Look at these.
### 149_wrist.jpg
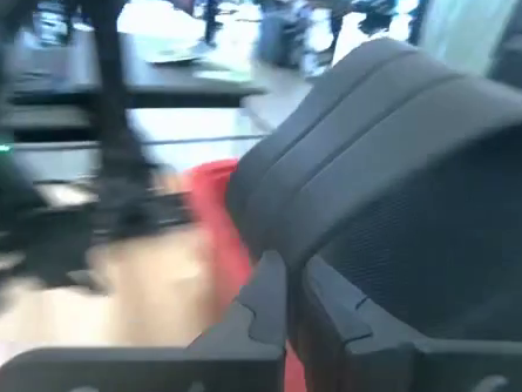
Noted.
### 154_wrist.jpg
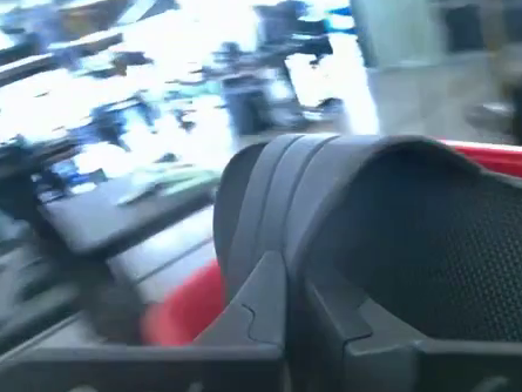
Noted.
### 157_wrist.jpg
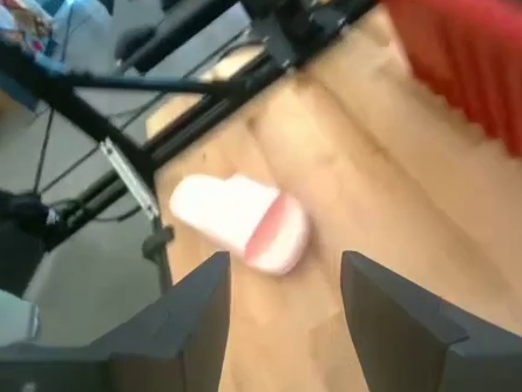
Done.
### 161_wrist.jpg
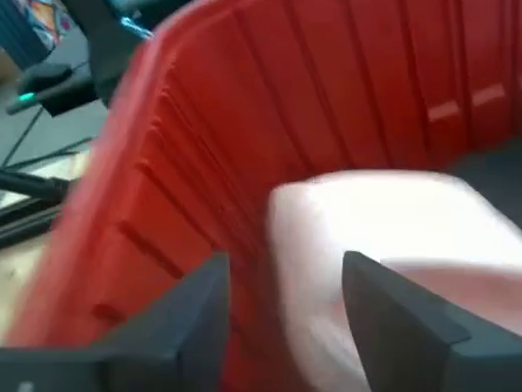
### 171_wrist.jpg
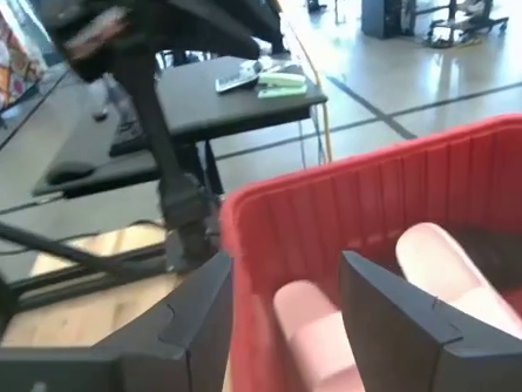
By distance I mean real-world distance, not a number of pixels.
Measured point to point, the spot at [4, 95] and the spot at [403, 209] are 548 cm apart.
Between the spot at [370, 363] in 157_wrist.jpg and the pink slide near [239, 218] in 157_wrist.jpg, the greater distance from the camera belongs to the pink slide near [239, 218] in 157_wrist.jpg.
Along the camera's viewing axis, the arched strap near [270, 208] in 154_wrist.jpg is 12 cm out.
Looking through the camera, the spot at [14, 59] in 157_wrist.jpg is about 50 cm away.
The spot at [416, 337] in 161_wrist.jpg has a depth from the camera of 7 cm.
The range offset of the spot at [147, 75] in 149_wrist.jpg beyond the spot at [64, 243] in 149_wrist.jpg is 61 cm.
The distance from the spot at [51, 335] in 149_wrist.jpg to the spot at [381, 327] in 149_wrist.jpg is 52 cm.
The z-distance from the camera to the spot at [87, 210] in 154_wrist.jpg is 107 cm.
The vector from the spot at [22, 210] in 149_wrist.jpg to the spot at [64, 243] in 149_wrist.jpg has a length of 5 cm.
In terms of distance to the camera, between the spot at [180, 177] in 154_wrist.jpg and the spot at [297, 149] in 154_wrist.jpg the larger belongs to the spot at [180, 177] in 154_wrist.jpg.
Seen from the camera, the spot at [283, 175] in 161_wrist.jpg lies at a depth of 30 cm.
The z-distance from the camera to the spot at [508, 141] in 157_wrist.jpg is 36 cm.
